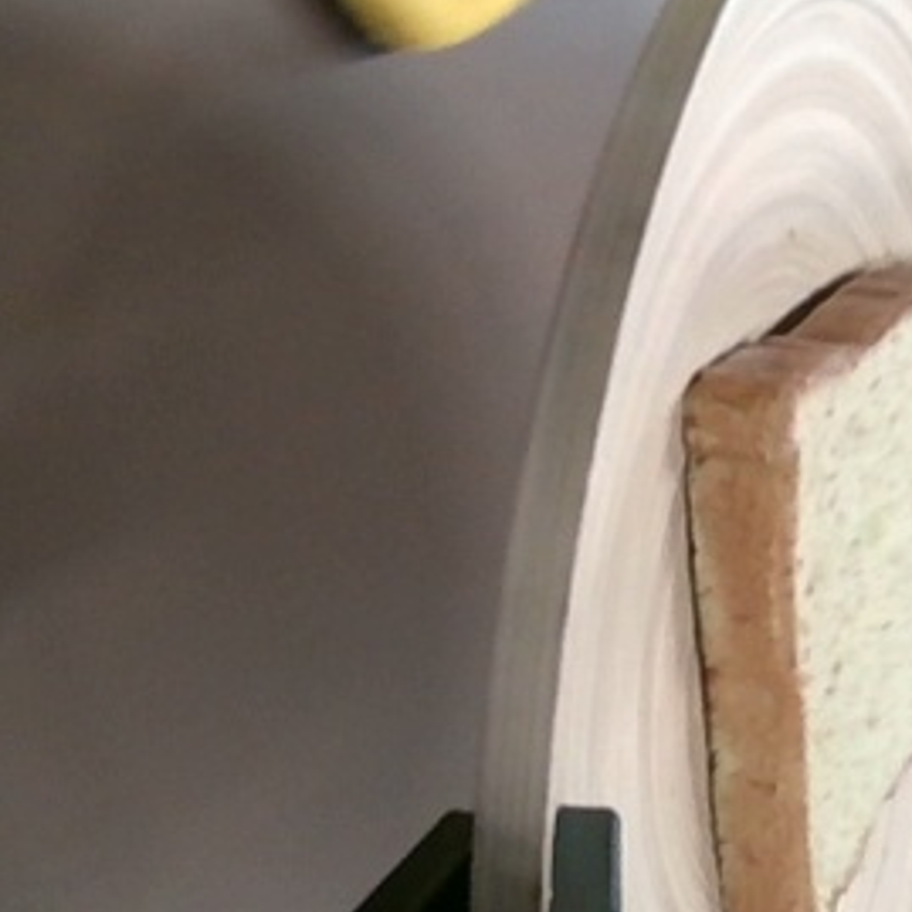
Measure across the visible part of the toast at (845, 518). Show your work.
Actual size ≈ 12.0 cm
Endpoints: (845, 279), (845, 893)
Size in the image = 893 - 279 = 614 px
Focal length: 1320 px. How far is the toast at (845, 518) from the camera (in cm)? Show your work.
Distance = focal length · actual size / size in the image = 1320 · 12.0 / 614 = 25.8 cm
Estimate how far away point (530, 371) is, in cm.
40.4
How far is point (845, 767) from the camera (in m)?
0.247
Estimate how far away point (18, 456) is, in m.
0.262
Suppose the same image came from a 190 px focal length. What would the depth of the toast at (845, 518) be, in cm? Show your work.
Distance = focal length · actual size / size in the image = 190 · 12.0 / 614 = 3.7 cm
